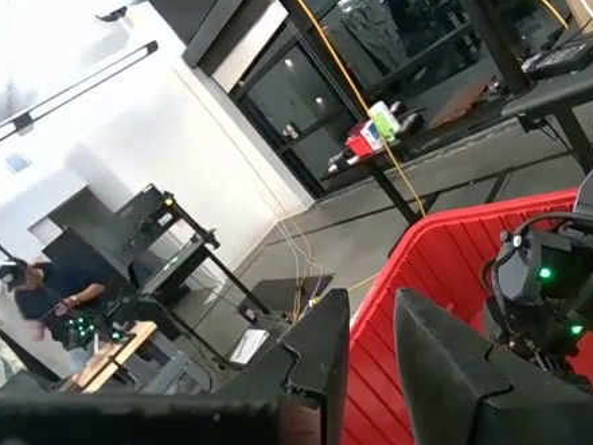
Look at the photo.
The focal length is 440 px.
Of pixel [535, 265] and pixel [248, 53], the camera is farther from pixel [248, 53].
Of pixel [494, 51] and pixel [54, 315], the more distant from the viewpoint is pixel [54, 315].
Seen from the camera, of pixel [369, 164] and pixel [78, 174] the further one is pixel [78, 174].
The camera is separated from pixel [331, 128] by 4.93 metres.
